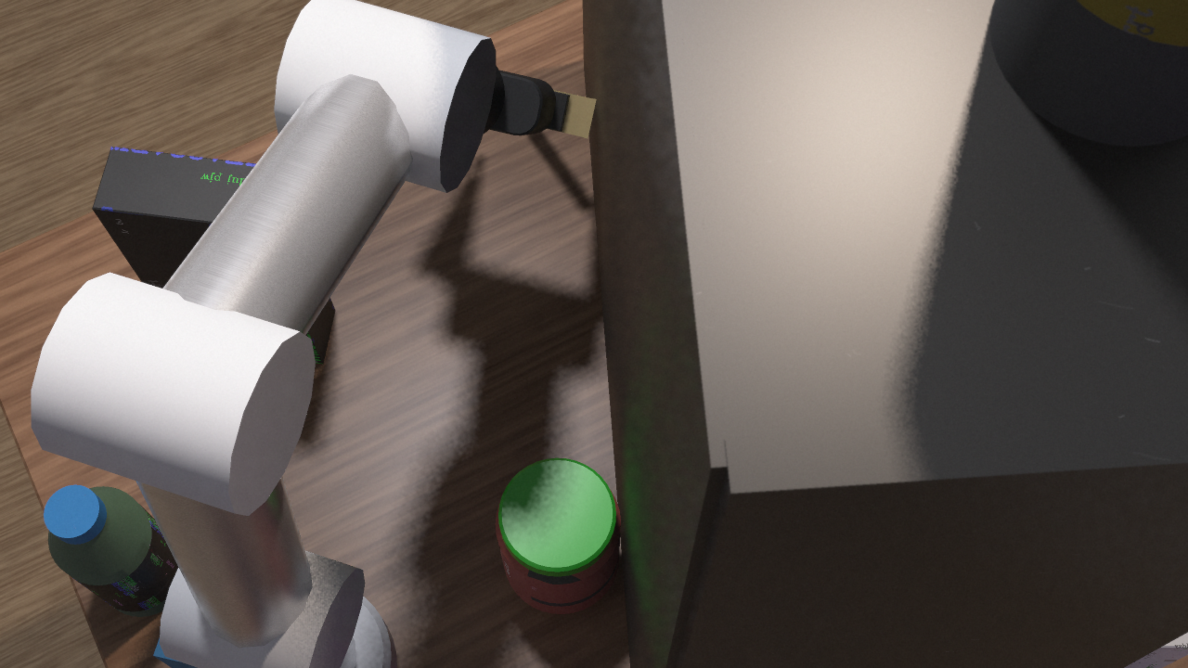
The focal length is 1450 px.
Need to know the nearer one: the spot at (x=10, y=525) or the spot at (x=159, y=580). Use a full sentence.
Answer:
Between the spot at (x=10, y=525) and the spot at (x=159, y=580), the one that comes first in depth is the spot at (x=159, y=580).
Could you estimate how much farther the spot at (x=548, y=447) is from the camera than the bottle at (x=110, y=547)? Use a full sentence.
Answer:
The additional distance from the camera to the spot at (x=548, y=447), beyond the bottle at (x=110, y=547), is 140 mm.
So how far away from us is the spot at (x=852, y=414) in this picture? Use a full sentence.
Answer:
The spot at (x=852, y=414) has a depth from the camera of 310 mm.
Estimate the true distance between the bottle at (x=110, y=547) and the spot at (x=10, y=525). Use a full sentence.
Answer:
The distance from the bottle at (x=110, y=547) to the spot at (x=10, y=525) is 1130 mm.
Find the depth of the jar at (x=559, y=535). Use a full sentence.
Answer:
In camera coordinates, the jar at (x=559, y=535) has a depth of 819 mm.
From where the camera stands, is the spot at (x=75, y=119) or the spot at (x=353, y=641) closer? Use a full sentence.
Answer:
In this photo, of the spot at (x=75, y=119) and the spot at (x=353, y=641), the one closer to the camera is the spot at (x=353, y=641).
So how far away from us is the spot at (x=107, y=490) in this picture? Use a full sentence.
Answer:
Along the camera's viewing axis, the spot at (x=107, y=490) is 829 mm out.
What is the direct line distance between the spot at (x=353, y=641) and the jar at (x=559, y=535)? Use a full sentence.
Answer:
The distance of the spot at (x=353, y=641) from the jar at (x=559, y=535) is about 145 mm.
